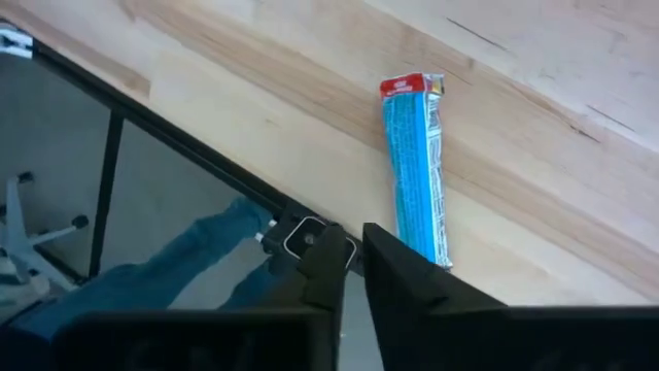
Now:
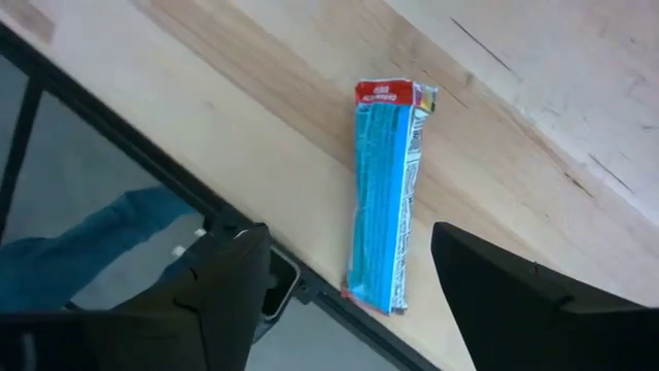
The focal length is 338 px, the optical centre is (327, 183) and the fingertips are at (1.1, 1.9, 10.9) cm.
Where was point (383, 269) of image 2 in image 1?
[425, 232]
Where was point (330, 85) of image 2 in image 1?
[358, 88]
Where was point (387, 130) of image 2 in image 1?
[408, 114]
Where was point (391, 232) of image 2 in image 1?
[426, 198]
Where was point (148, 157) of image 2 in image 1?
[225, 171]
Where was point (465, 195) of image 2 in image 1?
[485, 159]
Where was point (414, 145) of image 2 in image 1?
[433, 123]
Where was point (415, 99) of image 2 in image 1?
[426, 86]
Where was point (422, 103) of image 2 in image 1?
[433, 88]
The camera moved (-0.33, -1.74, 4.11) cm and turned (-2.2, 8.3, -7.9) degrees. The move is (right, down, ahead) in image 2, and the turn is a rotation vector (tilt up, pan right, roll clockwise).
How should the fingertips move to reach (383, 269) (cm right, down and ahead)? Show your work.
In image 1: (425, 232)
Lens distortion: small
Without the rotation = (425, 232) rotated by (2.2, -8.3, 7.9) degrees = (367, 227)
Disparity in y = 227 - 269 = -42 px
Pixels from centre = 227 - 183 = 44 px
Depth = (focal length * move down - pixels from centre * move ahead) / disparity = (338 * (-1.74) - 44 * 4.11) / (-42) = (-588.12 - 180.84) / (-42) = -768.96 / (-42) = 18.3 cm
Right of the camera = (x - centre x) * depth / focal length = (383 - 327) * 18.3 / 338 = 3.0 cm
Down from the camera = (y - centre y) * depth / focal length = (269 - 183) * 18.3 / 338 = 4.7 cm
Offset = (right, down, depth) - fingertips = (3.0, 4.7, 18.3) - (1.1, 1.9, 10.9) = (1.9, 2.8, 7.4) cm
Is that point where the fingertips would close? no
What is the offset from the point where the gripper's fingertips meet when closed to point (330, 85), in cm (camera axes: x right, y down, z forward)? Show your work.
In image 1: (358, 88)
Lens distortion: small
Without the rotation = (358, 88) rotated by (2.2, -8.3, 7.9) degrees = (323, 76)
Disparity in y = 76 - 85 = -9 px, too small to triangulate
Depth by eye ~ 17.0 cm
Right of the camera = (x - centre x) * depth / focal length = (330 - 327) * 17.0 / 338 = 0.2 cm
Down from the camera = (y - centre y) * depth / focal length = (85 - 183) * 17.0 / 338 = -4.9 cm
Offset = (right, down, depth) - fingertips = (0.2, -4.9, 17.0) - (1.1, 1.9, 10.9) = (-0.9, -6.8, 6.1) cm
Is that point where the fingertips would close? no
